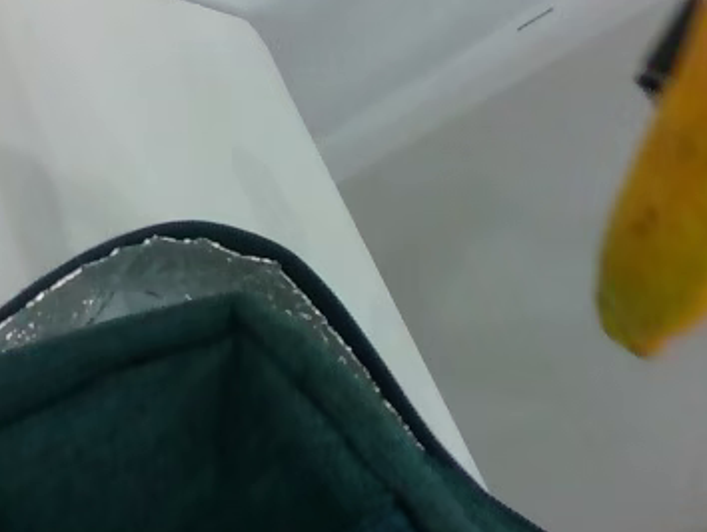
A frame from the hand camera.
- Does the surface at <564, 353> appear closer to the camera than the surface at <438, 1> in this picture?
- No.
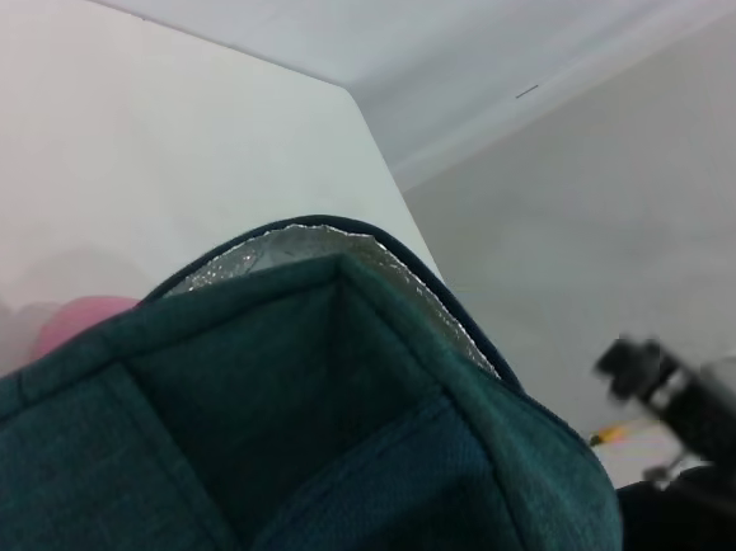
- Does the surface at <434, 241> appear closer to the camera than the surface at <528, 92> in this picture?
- No.
